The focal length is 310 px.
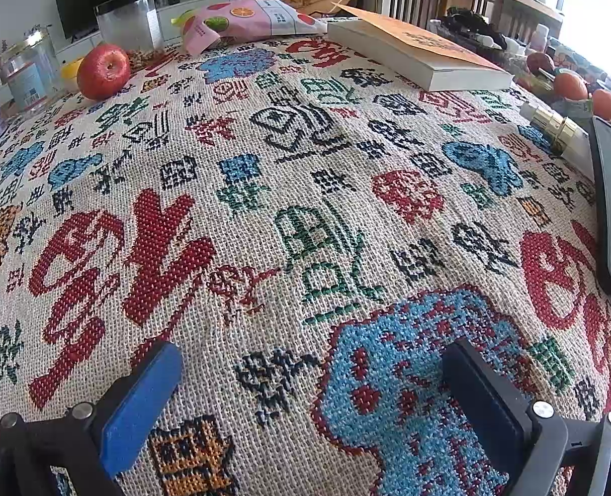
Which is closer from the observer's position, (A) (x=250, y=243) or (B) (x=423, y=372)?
(B) (x=423, y=372)

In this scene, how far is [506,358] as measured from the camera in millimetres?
104

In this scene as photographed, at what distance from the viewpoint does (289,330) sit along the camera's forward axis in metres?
0.116

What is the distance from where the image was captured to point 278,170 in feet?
0.584

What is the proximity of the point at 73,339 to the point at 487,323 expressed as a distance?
0.625ft

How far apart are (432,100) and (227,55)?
25.3 centimetres

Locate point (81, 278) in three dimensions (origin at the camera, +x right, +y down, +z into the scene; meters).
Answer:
(-0.120, 0.015, 0.133)

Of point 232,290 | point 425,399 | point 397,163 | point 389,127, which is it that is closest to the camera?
point 425,399

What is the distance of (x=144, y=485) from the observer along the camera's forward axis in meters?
0.078

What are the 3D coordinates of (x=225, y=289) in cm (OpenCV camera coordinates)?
(-3.5, 1.8, 13.0)

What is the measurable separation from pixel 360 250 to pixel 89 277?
13.9 centimetres

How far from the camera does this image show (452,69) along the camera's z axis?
235 millimetres

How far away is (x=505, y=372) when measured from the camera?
101 mm

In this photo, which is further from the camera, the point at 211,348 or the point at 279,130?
the point at 279,130

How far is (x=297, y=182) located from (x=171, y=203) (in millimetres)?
72

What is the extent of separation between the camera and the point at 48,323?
11.6cm

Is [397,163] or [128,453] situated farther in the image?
[397,163]

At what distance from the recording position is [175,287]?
131 mm

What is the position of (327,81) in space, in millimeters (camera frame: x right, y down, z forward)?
(20, -152, 253)

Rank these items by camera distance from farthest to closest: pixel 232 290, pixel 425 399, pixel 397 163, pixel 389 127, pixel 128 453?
pixel 389 127 > pixel 397 163 > pixel 232 290 > pixel 425 399 > pixel 128 453

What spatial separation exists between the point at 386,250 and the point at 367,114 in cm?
12.1

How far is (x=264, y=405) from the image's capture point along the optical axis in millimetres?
100

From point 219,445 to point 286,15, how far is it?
46.7 centimetres
